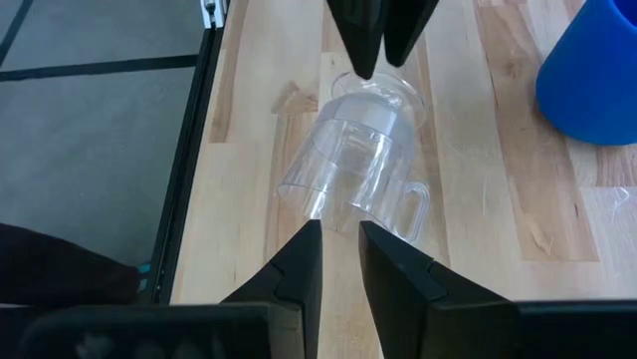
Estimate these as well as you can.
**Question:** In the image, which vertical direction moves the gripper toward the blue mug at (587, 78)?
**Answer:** up

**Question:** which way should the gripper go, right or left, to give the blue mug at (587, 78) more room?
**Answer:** left

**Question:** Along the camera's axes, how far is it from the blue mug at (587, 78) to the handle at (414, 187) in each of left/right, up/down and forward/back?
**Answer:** 8.5 centimetres left, 6.3 centimetres down, 4.6 centimetres forward

